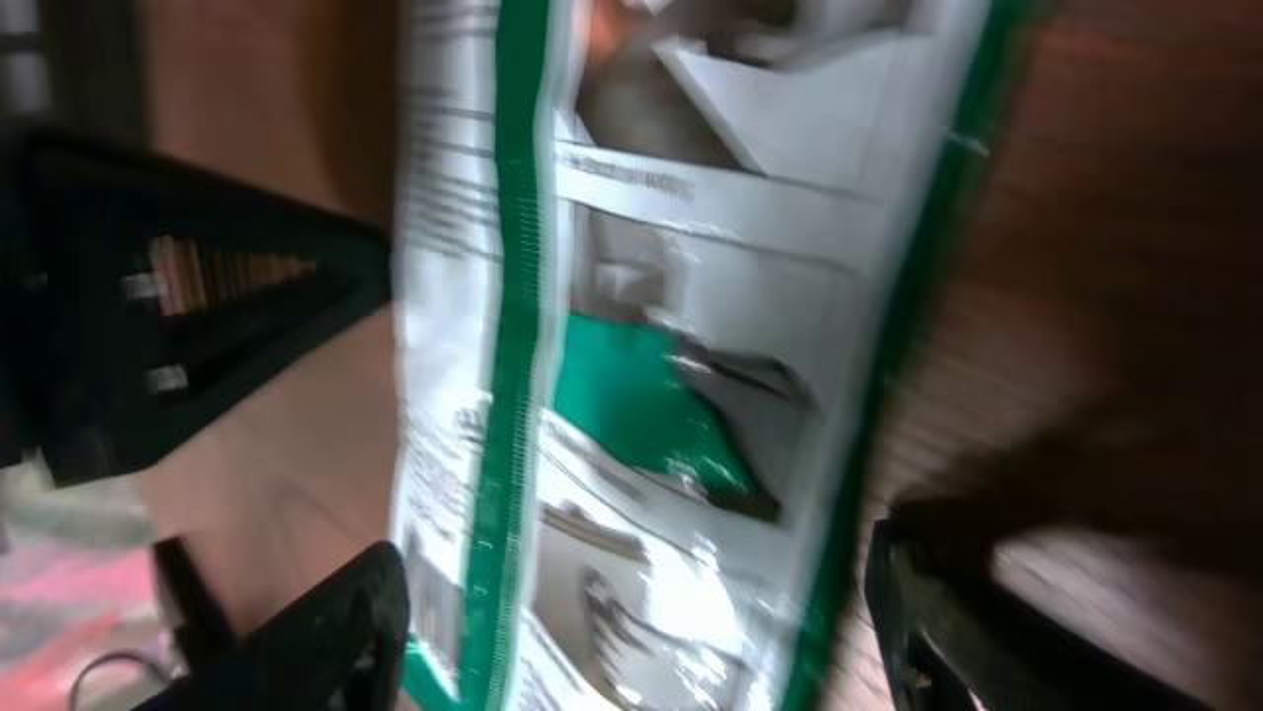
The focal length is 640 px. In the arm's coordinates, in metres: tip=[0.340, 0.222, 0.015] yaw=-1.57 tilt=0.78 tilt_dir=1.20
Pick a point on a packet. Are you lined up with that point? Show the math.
Packet: pixel (691, 160)
Where the gripper would land, going straight down: (730, 527)
Error right in the picture ~ -0.009 m
Error up in the picture ~ 0.064 m
Picture right, in the arm's axes = (cos(yaw), sin(yaw)) = (cos(-1.57), sin(-1.57)) = (0.001, -1.000)
Picture up, in the arm's axes = (-sin(yaw), cos(yaw)) = (1.000, 0.001)
Move = error right * picture right + error up * picture up = -0.009 * (0.001, -1.000) + 0.064 * (1.000, 0.001) = (0.064, 0.009) m
Goal = tip + move = (0.340, 0.222) + (0.064, 0.009) = (0.404, 0.231) m
Length of the move = sqrt(0.064**2 + 0.009**2) = 0.065 m
Lined up (within 0.02 m)? 0.065 >= 0.02, so no
